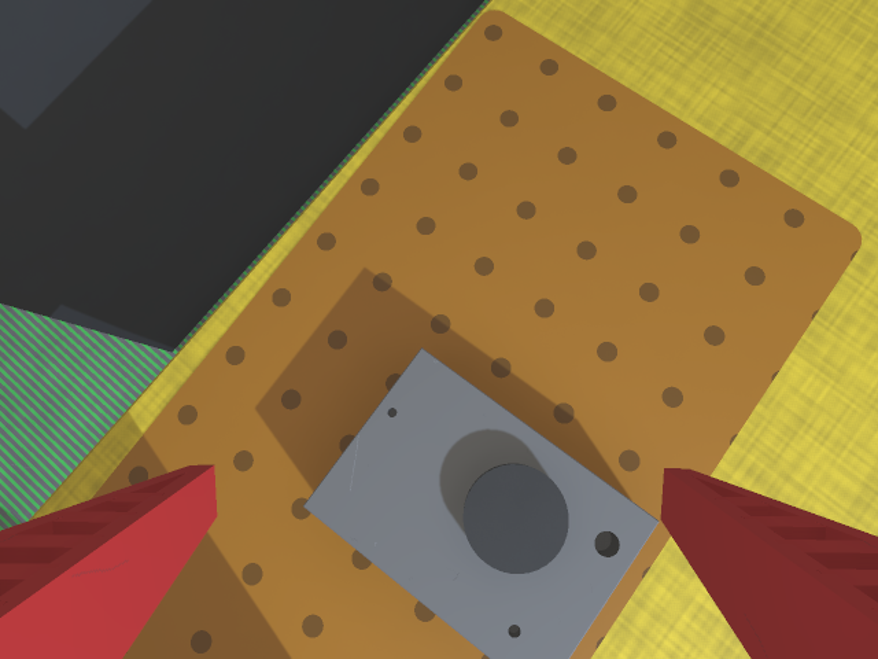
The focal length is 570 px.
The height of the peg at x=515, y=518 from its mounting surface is 0.9 cm.
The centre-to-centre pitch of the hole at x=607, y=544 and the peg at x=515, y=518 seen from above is 4.2 cm.
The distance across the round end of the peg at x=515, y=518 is 4.5 cm.
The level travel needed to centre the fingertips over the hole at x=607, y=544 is 7.5 cm.
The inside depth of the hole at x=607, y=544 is 1.5 cm.
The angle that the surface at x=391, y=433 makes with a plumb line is 90°.
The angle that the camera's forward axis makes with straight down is 11°.
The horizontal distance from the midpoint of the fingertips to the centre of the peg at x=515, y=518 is 3.5 cm.
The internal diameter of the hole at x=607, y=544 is 1.1 cm.
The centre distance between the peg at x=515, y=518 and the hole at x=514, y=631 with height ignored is 4.7 cm.
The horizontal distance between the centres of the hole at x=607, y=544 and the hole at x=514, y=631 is 5.4 cm.
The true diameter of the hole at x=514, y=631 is 0.5 cm.
